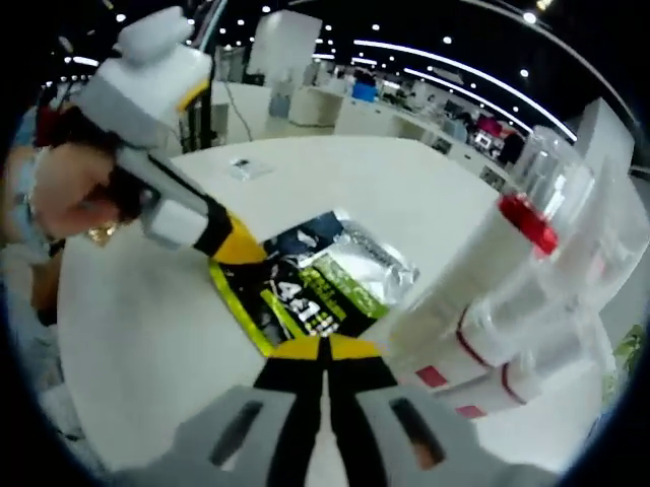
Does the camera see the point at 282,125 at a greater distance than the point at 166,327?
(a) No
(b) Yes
b
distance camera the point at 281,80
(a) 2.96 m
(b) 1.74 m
a
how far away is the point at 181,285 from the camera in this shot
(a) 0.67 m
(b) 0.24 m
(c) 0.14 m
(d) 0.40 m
c
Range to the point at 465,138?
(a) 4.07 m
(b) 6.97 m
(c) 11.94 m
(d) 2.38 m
d
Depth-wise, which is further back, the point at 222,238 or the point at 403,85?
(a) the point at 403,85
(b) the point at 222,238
a
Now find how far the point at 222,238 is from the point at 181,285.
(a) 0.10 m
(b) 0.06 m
b
